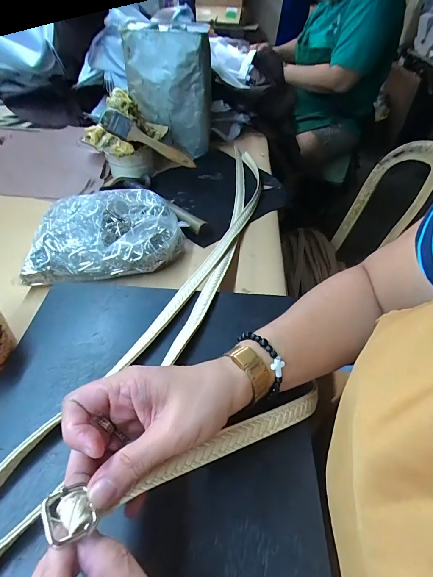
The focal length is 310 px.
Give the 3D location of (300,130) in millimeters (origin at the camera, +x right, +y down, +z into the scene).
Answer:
(300, -565, 1123)

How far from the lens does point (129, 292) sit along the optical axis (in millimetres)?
383

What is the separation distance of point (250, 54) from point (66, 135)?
814 millimetres

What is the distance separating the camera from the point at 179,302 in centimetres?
36.7

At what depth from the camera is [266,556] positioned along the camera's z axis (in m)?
0.22

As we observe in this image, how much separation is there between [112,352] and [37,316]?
0.374 ft

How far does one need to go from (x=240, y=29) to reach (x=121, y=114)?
1666 millimetres

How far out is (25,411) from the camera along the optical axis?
289 mm

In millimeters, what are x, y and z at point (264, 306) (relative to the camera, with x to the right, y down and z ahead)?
(58, 22, 377)

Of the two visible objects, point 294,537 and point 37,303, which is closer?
point 294,537

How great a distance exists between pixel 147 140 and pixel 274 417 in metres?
0.50

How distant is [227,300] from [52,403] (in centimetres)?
20.9

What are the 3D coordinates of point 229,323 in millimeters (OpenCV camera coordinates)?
(15, 40, 362)

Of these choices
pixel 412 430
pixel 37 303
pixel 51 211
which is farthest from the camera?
pixel 51 211

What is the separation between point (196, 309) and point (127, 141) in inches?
14.17

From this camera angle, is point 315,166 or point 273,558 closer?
point 273,558

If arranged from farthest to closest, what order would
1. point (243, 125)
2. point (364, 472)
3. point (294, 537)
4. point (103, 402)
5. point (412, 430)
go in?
point (243, 125), point (294, 537), point (103, 402), point (364, 472), point (412, 430)

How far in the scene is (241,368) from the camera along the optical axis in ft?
0.79

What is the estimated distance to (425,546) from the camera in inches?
5.77

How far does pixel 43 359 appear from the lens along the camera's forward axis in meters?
0.33

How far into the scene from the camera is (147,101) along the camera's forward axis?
0.61 metres

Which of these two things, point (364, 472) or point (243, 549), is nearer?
point (364, 472)

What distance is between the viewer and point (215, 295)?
1.246 ft
